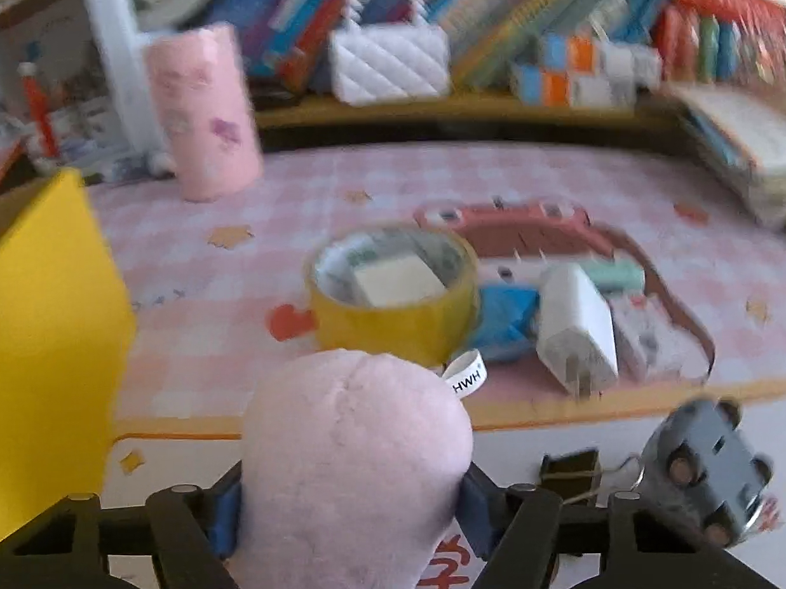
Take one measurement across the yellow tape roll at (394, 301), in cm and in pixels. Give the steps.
Actual size ≈ 8.8 cm
Edges: (305, 277), (476, 305)
Size in the image = √((476 − 305)² + (305 − 277)²) = 173 px
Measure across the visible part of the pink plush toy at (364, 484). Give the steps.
Actual size ≈ 5.7 cm
Edges: (242, 471), (458, 494)
Size in the image = √((458 − 242)² + (494 − 471)²) = 217 px
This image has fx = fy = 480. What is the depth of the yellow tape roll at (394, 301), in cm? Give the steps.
Depth = focal length × actual size / size in the image = 480 × 8.8 / 173 = 24.4 cm
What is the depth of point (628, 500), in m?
0.09
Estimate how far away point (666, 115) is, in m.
0.42
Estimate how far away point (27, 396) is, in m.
0.16
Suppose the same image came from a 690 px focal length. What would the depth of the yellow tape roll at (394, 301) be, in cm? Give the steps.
Depth = focal length × actual size / size in the image = 690 × 8.8 / 173 = 35.1 cm
